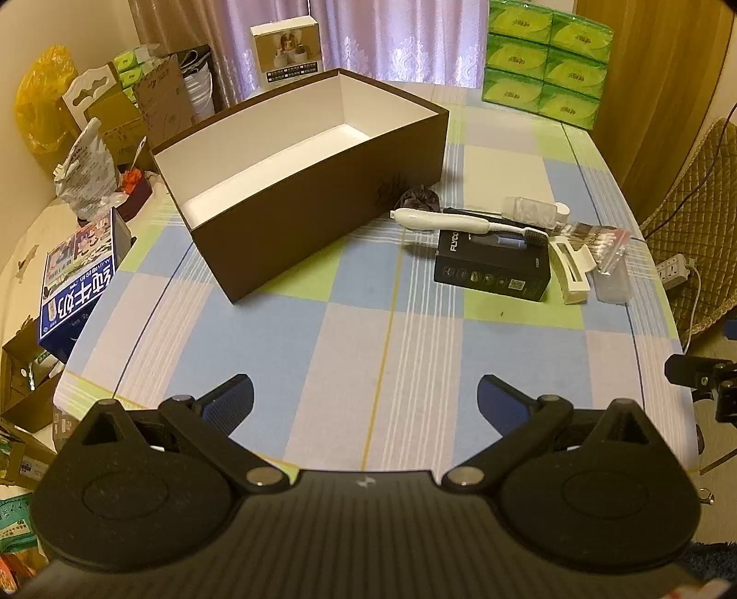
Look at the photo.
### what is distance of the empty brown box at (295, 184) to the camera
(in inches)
12.8 in

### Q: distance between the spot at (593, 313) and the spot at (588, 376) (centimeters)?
8.5 cm

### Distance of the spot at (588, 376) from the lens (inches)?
12.1 in

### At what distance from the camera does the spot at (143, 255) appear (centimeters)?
43.5 cm

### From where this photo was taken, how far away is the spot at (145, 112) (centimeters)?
88.2 cm

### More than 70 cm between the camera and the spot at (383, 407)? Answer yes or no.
no

